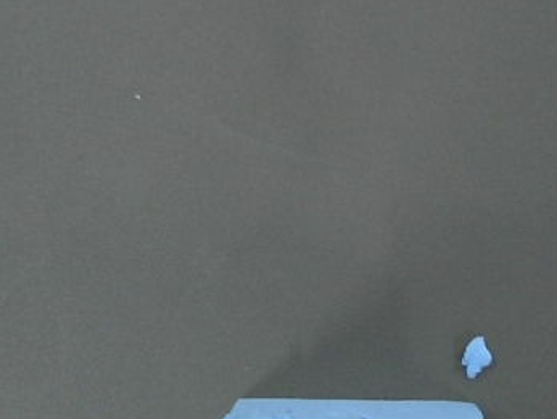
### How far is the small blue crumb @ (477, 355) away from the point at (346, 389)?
Roughly 1.4 inches

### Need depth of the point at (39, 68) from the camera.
Roughly 7.8 inches

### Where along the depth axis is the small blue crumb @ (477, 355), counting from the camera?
Roughly 7.5 inches

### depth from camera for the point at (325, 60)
Roughly 7.6 inches

